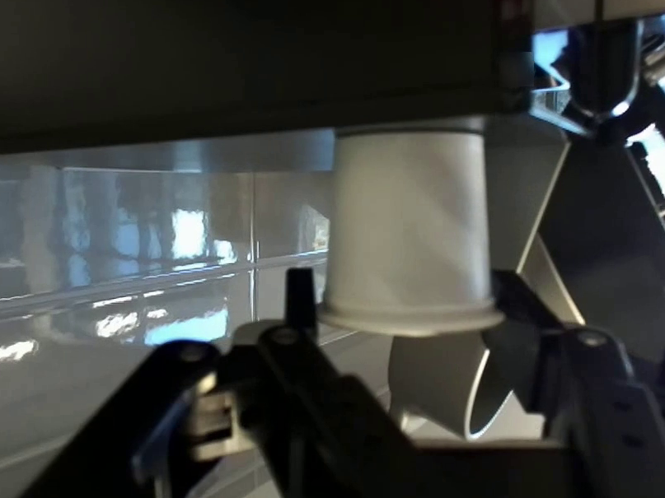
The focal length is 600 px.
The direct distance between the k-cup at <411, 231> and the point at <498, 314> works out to 1 inch.
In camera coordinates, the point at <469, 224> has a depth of 6 inches.
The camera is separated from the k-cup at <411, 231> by 6 inches.
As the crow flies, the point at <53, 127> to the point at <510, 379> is 6 inches.
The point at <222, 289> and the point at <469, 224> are 18 inches apart.
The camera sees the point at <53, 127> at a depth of 7 inches.
